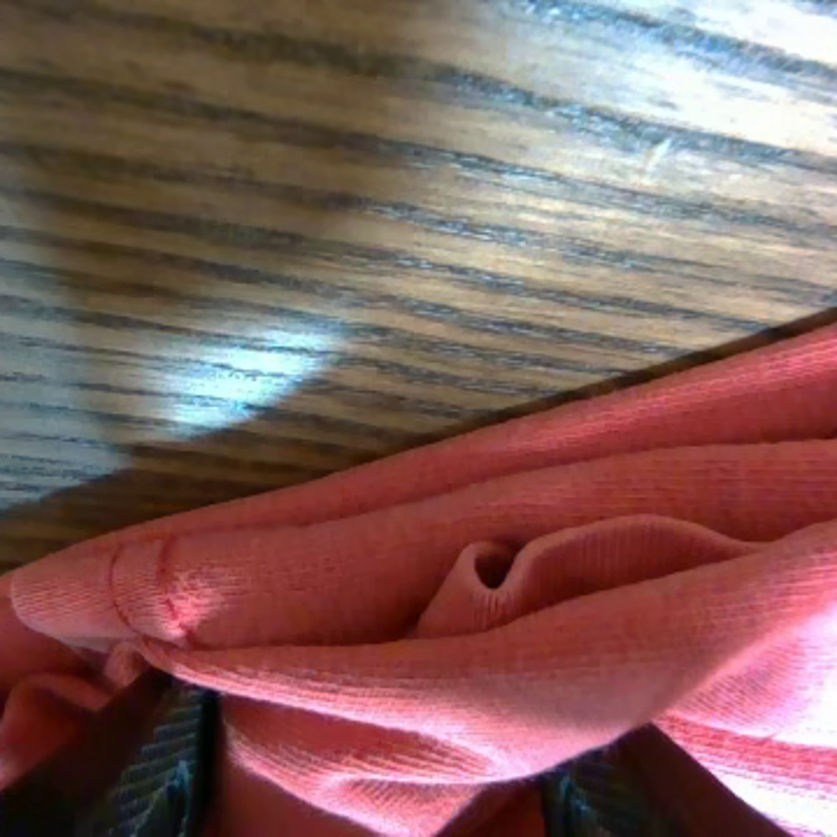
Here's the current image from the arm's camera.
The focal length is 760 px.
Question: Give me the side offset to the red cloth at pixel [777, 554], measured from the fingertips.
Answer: Right 3.6 centimeters

